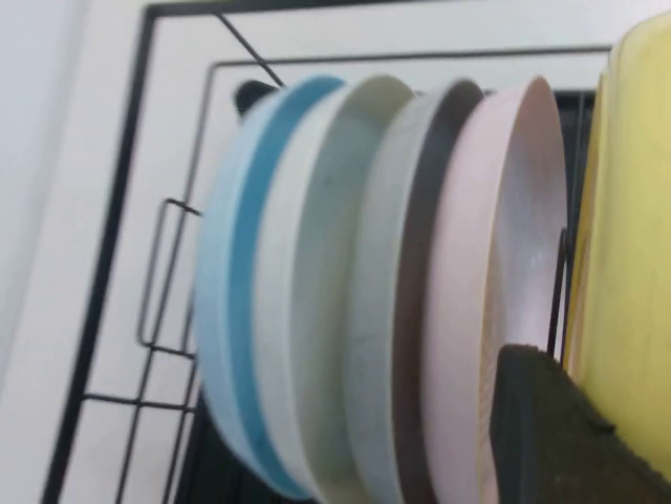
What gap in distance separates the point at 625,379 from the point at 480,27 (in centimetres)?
34.8

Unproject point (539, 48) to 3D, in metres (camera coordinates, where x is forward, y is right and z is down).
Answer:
(0.380, 0.125, -0.126)

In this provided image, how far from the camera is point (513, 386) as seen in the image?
9.7cm

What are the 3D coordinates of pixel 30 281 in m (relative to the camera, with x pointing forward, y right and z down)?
(0.503, -0.234, 0.017)

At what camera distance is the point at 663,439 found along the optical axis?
0.09 meters

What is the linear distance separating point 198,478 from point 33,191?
0.892 ft

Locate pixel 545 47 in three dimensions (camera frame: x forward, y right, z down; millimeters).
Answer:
(383, 130, -127)

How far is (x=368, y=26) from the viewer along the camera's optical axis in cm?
43.7

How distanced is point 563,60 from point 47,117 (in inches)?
15.49

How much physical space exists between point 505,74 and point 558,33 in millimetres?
37

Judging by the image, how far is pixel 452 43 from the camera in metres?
0.41

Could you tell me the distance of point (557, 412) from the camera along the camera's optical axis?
0.09m

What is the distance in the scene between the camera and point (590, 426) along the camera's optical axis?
3.33 inches

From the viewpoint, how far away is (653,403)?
9.3cm

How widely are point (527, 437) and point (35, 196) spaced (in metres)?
0.51

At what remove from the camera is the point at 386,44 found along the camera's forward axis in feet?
1.41

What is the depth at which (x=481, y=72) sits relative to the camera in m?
0.40
